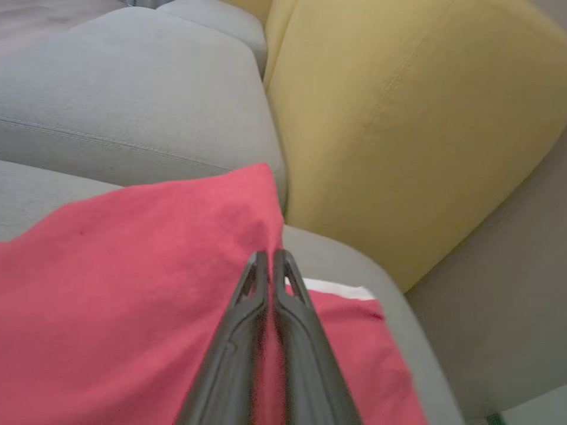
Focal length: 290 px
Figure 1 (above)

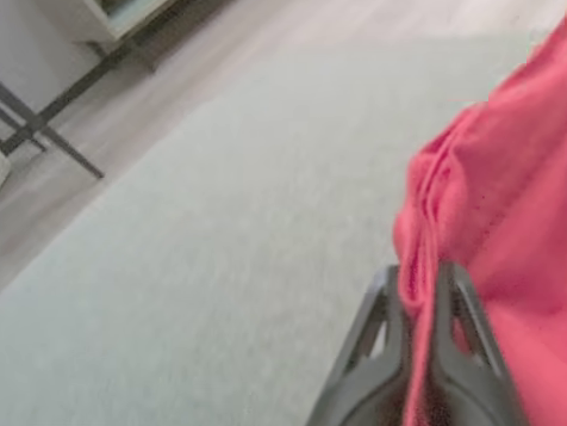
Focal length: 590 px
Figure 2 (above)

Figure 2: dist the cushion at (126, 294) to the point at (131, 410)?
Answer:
0.090 m
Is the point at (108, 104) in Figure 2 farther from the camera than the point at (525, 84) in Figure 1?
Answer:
yes
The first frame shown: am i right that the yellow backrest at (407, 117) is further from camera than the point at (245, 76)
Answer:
no
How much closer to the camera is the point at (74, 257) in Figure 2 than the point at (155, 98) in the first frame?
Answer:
0.086 m
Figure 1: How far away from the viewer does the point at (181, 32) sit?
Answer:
1.042 m
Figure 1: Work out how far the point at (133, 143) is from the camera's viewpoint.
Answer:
0.438 m
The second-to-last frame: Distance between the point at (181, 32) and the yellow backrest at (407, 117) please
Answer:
0.981 m
